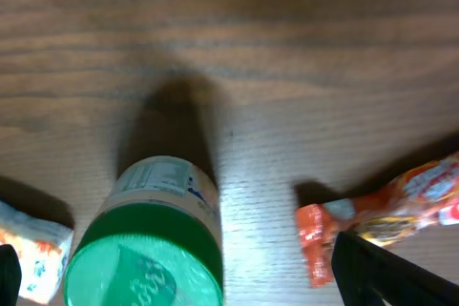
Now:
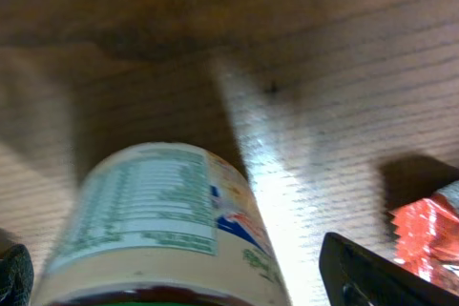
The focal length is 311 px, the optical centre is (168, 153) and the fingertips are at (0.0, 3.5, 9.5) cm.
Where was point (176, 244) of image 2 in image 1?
[167, 193]
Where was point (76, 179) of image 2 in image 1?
[117, 174]
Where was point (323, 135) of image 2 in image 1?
[259, 163]
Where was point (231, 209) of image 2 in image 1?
[197, 187]
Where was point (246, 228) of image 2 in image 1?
[202, 196]
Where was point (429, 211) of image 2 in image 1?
[315, 212]
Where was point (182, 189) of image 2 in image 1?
[174, 175]
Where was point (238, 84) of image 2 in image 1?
[213, 130]
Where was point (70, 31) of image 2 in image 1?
[128, 93]
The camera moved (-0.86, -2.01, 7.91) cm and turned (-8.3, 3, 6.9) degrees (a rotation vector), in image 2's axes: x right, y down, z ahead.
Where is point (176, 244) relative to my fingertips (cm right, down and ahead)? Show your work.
In image 1: (167, 193)
Lens distortion: small
Without the rotation = (167, 193) rotated by (8.3, -3, -6.9) degrees = (153, 149)
Shift in y = 149 - 244 = -95 px
Pixels from centre = 149 - 153 = -4 px
Depth = (focal length · move down - pixels from centre · move ahead) / shift = (311 · (-2.01) - (-4) · 7.91) / (-95) = (-625.11 - (-31.64)) / (-95) = -593.47 / (-95) = 6.2 cm
Right of the camera = (x - centre x) · depth / focal length = (176 - 168) · 6.2 / 311 = 0.2 cm
Down from the camera = (y - centre y) · depth / focal length = (244 - 153) · 6.2 / 311 = 1.8 cm
Offset = (right, down, depth) - fingertips = (0.2, 1.8, 6.2) - (0.0, 3.5, 9.5) = (0.2, -1.7, -3.3) cm
Between the fingers? no
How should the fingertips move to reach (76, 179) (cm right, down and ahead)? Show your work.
In image 1: (117, 174)
Lens distortion: small
Without the rotation = (117, 174) rotated by (8.3, -3, -6.9) degrees = (100, 136)
Shift in y = 136 - 179 = -43 px
Pixels from centre = 136 - 153 = -17 px
Depth = (focal length · move down - pixels from centre · move ahead) / shift = (311 · (-2.01) - (-17) · 7.91) / (-43) = (-625.11 - (-134.47)) / (-43) = -490.64 / (-43) = 11.4 cm
Right of the camera = (x - centre x) · depth / focal length = (76 - 168) · 11.4 / 311 = -3.4 cm
Down from the camera = (y - centre y) · depth / focal length = (179 - 153) · 11.4 / 311 = 1.0 cm
Offset = (right, down, depth) - fingertips = (-3.4, 1.0, 11.4) - (0.0, 3.5, 9.5) = (-3.4, -2.5, 1.9) cm
Between the fingers? no
